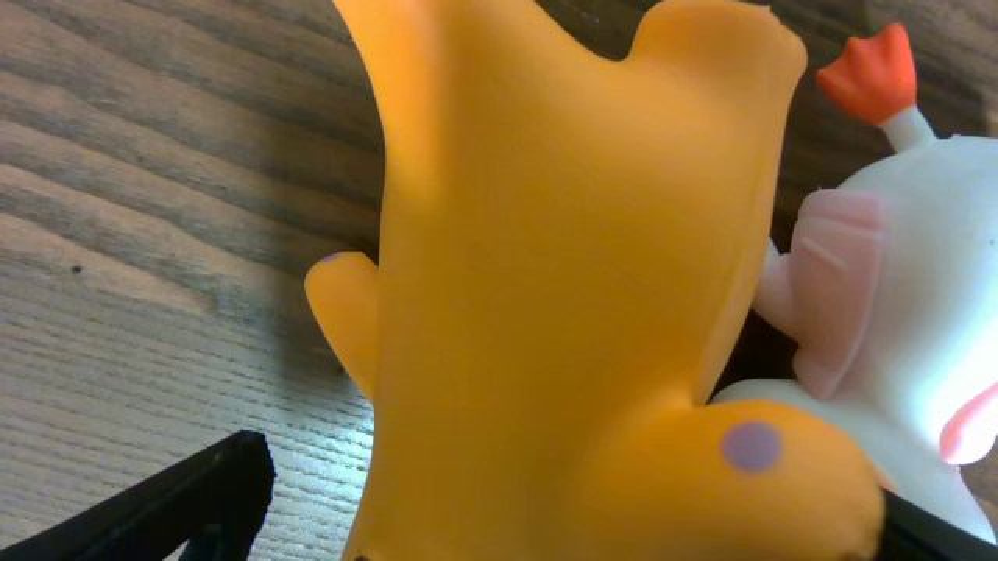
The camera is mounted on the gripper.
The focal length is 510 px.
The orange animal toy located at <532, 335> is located 3 centimetres from the end effector's fingertips.
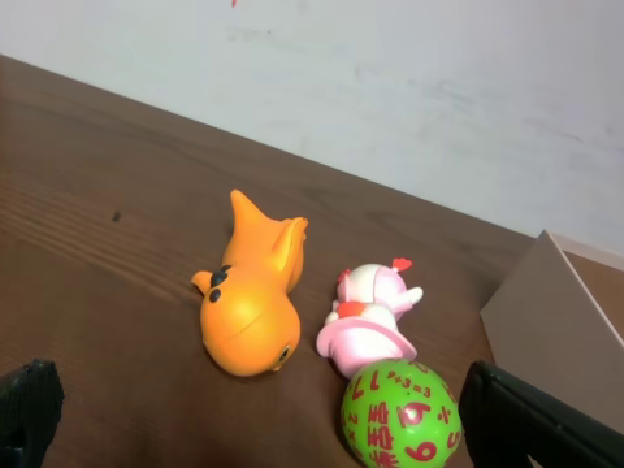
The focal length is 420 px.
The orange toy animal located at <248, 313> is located 16 centimetres from the end effector's fingertips.
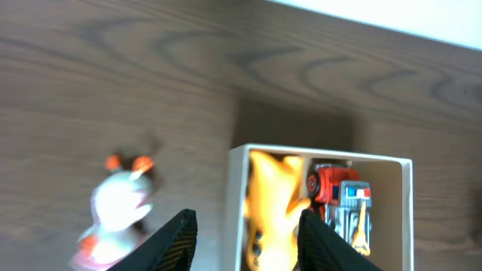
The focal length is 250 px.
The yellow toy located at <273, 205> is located 18 centimetres from the end effector's fingertips.
